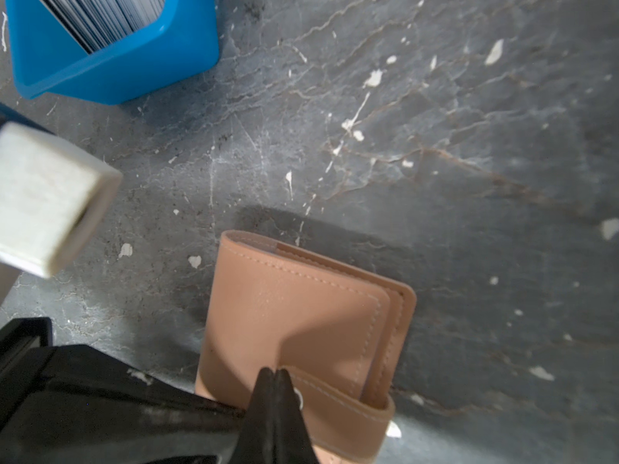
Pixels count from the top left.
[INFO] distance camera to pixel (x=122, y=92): 12 cm
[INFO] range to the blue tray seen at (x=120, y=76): 11 cm
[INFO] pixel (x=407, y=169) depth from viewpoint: 10 cm
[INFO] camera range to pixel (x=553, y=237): 10 cm
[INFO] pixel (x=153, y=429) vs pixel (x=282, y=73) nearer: Pixel (x=153, y=429)
